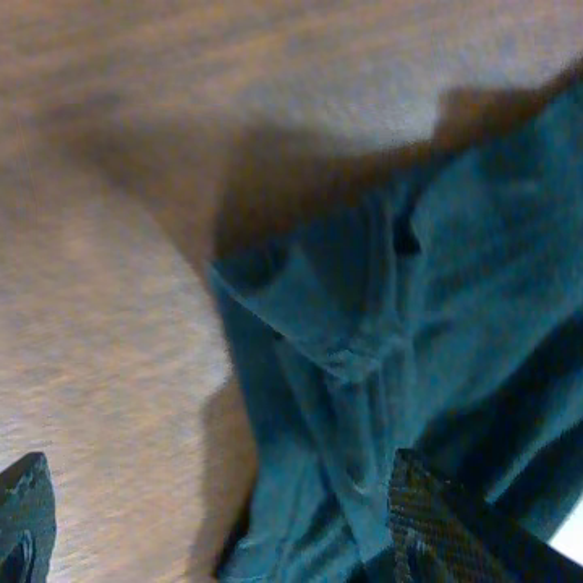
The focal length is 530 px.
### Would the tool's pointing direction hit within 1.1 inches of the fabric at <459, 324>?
No

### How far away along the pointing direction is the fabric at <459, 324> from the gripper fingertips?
6 centimetres

